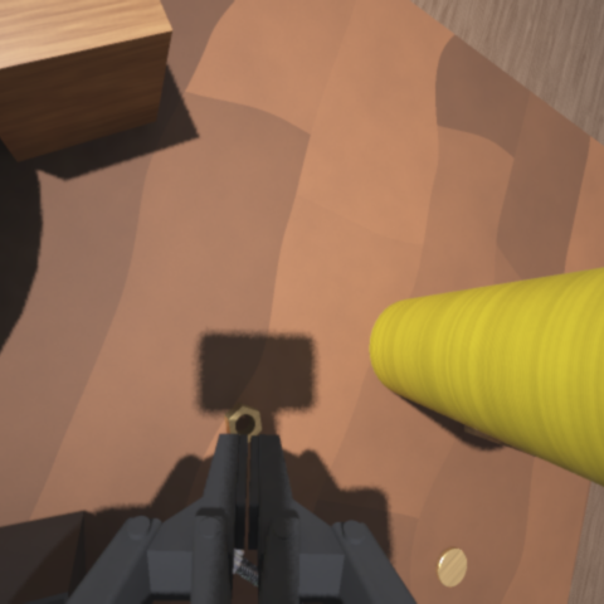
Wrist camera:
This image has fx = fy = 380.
Lining up the fingers on the surface at column 62, row 123 means moving them six centimetres to the left and ten centimetres up.
To land the fingertips on the block at column 55, row 66, translate the gripper five centimetres to the left, eleven centimetres up and one centimetre forward.
Relative to the jaws, the side-to-side position of the cup is eight centimetres to the right.
The gripper's vertical error to the coin, expressed in its own frame, is ten centimetres down.
In the wrist view, the vertical jog that puts the tool tip in line with the cup is three centimetres up.
To line the gripper up with the coin, it needs to move ten centimetres to the right.
Relative to the fingertips, the closer of the surface at column 568, row 498 and the nut is the nut.
